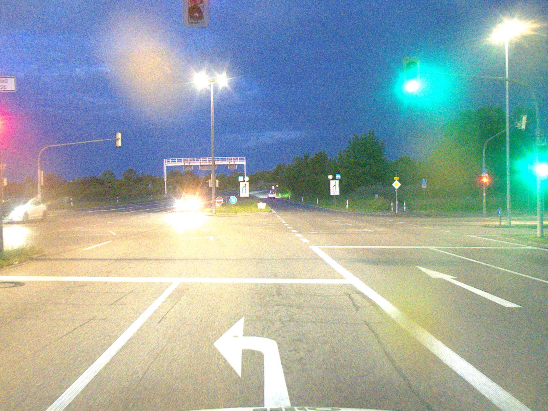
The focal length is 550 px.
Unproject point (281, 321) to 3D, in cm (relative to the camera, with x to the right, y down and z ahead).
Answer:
(9, 141, 709)

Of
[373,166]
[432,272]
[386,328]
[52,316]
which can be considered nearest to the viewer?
[386,328]

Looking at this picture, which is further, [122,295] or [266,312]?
[122,295]

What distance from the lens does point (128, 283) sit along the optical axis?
10.2 m

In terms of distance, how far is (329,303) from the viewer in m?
8.33

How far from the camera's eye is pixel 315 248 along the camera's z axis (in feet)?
56.5

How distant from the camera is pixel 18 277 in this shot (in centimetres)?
1067

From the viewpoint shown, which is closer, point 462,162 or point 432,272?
point 432,272

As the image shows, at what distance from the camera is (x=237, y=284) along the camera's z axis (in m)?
9.95

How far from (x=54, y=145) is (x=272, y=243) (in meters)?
33.2

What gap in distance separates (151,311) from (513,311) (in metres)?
5.05

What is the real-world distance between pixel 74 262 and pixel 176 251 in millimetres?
3710

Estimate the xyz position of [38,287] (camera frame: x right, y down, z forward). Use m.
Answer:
(-4.10, 1.36, 9.60)

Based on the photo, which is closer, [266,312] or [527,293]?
[266,312]

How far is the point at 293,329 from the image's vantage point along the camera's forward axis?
6.65m

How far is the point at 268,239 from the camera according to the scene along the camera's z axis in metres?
21.2

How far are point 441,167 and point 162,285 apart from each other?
58.1 meters

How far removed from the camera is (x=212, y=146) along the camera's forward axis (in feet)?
157

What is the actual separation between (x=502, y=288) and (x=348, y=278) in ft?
9.07

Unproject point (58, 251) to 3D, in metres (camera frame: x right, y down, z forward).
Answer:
(-6.10, 1.25, 15.55)

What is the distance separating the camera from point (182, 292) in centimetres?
916

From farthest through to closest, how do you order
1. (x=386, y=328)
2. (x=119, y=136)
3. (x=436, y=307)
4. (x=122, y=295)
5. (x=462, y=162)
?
1. (x=462, y=162)
2. (x=119, y=136)
3. (x=122, y=295)
4. (x=436, y=307)
5. (x=386, y=328)

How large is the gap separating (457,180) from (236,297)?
2272 inches
